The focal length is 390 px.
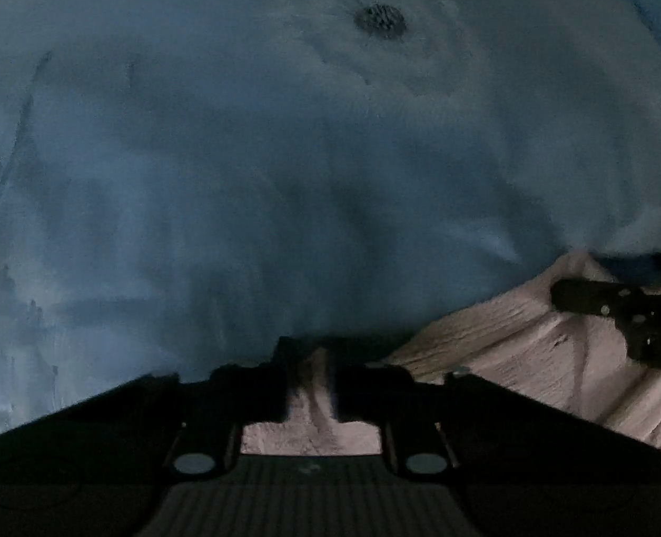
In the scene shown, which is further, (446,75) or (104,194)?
(446,75)

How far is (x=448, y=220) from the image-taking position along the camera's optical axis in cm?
21.1

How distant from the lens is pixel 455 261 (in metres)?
0.204

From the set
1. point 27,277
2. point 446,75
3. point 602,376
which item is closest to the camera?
point 27,277

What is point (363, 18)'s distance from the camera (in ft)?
0.831

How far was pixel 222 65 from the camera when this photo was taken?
8.48 inches

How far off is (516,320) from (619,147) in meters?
0.220

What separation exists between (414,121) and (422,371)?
14.6cm

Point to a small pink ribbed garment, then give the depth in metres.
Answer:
(549,356), 0.194 metres

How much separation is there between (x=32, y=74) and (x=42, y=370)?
0.641ft

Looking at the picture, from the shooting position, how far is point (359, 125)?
219 millimetres

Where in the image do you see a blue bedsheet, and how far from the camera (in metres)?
(312, 161), 0.205 metres

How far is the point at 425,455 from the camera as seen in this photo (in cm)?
6.6

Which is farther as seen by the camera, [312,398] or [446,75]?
[446,75]

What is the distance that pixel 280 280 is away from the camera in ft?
0.599

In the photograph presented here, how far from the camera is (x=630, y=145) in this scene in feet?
0.915

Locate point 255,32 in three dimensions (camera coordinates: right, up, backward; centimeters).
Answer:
(-4.8, 15.7, -22.9)

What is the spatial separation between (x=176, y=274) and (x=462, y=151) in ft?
0.583

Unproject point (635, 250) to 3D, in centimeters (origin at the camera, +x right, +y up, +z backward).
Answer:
(23.6, 1.3, -24.1)
